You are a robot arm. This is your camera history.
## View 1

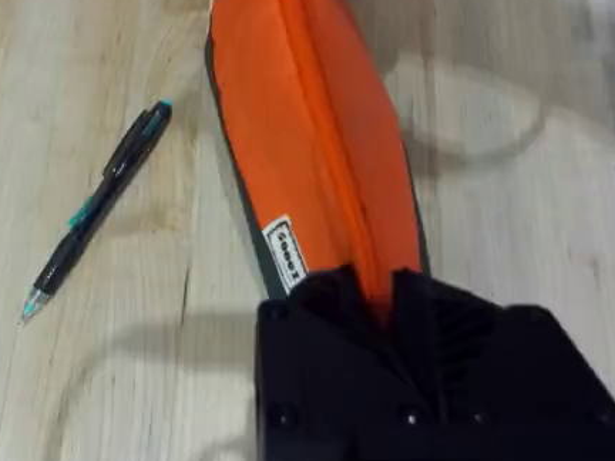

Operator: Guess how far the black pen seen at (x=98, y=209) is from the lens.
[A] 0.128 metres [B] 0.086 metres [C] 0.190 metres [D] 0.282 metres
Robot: [D] 0.282 metres
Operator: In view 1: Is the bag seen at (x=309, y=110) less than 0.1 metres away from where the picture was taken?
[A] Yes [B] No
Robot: [B] No
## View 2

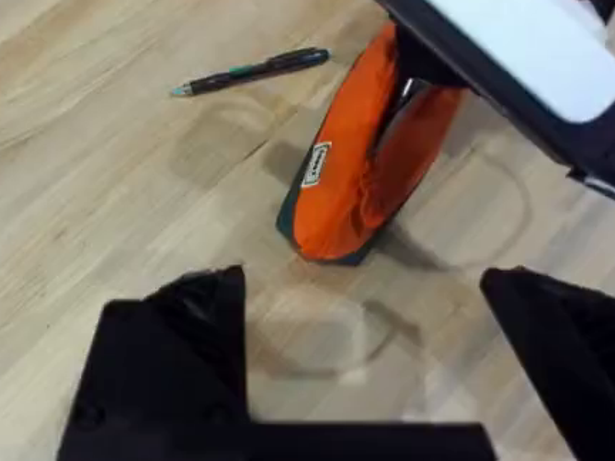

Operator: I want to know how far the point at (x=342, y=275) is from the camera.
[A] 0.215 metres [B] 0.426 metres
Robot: [B] 0.426 metres
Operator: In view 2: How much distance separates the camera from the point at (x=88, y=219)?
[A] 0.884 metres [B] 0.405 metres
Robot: [B] 0.405 metres
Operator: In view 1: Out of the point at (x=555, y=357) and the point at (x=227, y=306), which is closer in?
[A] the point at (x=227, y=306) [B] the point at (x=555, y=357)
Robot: [B] the point at (x=555, y=357)
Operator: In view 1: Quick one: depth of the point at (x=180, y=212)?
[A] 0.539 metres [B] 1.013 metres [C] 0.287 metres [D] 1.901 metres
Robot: [C] 0.287 metres
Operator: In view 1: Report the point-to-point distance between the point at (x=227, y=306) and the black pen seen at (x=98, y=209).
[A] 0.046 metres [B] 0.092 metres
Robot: [B] 0.092 metres
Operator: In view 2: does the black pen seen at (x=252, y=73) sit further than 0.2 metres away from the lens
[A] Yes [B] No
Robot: [A] Yes
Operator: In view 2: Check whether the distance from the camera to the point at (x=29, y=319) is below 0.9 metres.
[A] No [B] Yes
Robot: [B] Yes
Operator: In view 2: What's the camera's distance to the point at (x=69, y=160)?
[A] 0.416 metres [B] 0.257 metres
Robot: [A] 0.416 metres
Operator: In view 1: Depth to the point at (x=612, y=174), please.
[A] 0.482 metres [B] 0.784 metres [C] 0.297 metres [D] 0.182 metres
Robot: [C] 0.297 metres
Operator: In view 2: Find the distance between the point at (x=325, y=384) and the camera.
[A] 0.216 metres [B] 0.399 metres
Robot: [B] 0.399 metres
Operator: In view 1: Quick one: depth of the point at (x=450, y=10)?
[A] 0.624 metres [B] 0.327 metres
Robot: [B] 0.327 metres
